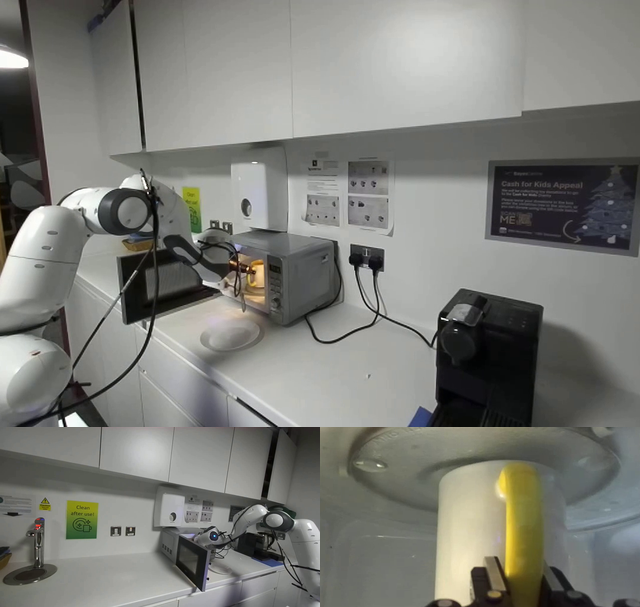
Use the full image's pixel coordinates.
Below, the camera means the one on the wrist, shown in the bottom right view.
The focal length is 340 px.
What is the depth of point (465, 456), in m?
0.197
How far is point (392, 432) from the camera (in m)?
0.175
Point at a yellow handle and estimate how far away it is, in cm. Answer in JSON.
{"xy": [524, 518], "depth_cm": 14.9}
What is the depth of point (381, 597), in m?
0.366
